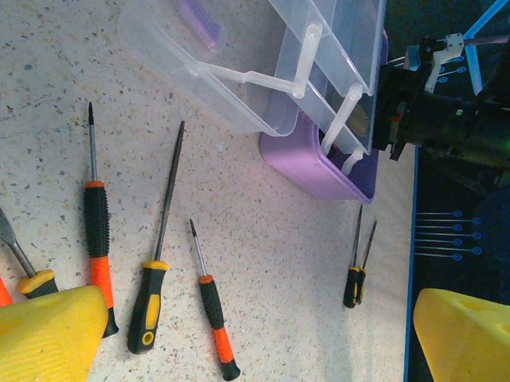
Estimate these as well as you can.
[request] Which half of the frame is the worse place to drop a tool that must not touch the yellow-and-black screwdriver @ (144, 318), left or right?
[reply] left
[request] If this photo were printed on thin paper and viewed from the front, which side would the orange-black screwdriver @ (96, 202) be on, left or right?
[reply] left
